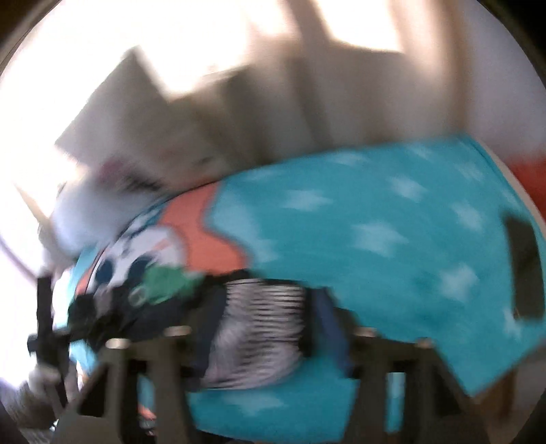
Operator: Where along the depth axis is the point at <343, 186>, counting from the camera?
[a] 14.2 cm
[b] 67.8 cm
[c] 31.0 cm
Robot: [c]
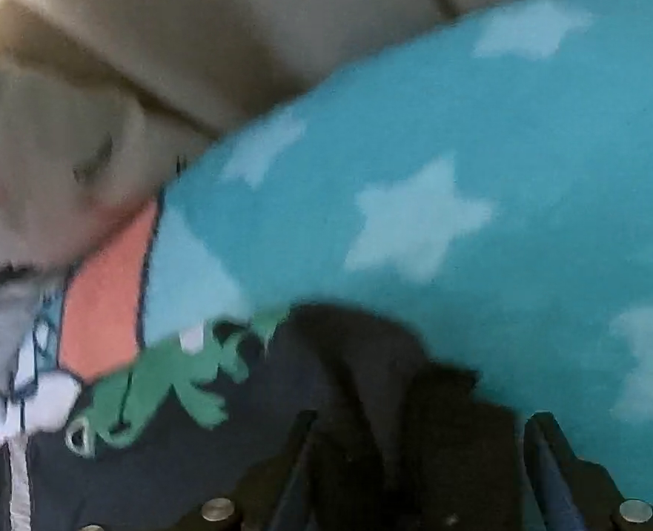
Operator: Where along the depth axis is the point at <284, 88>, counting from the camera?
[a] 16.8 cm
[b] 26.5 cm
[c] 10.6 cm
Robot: [b]
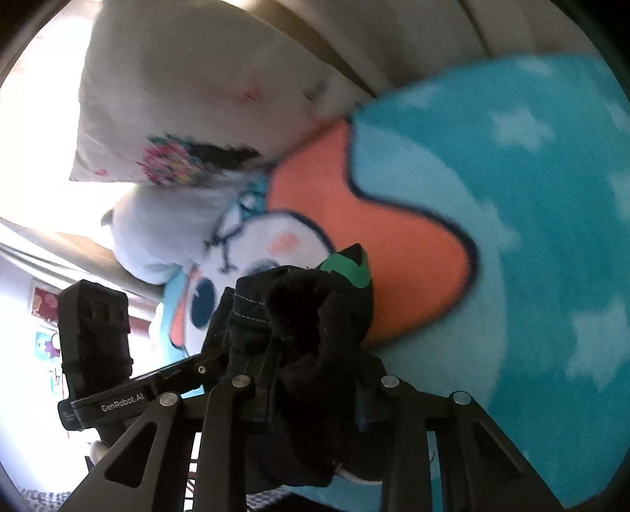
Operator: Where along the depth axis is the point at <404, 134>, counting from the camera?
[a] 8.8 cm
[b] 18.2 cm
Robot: [b]
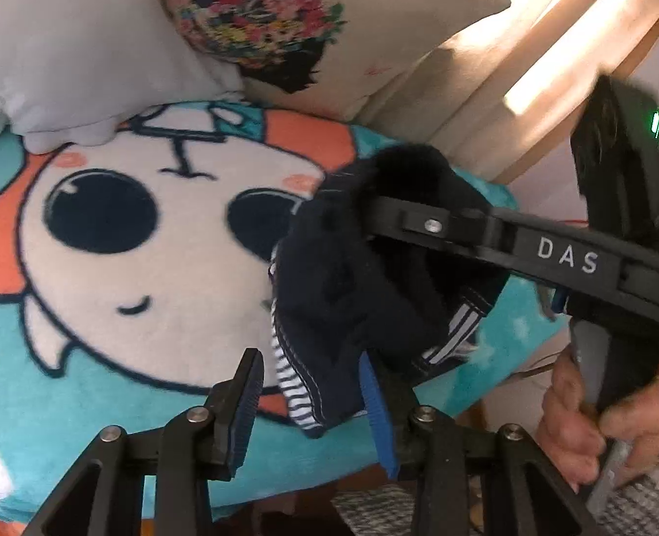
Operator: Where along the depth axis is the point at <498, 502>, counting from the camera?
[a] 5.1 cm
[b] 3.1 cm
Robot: [a]
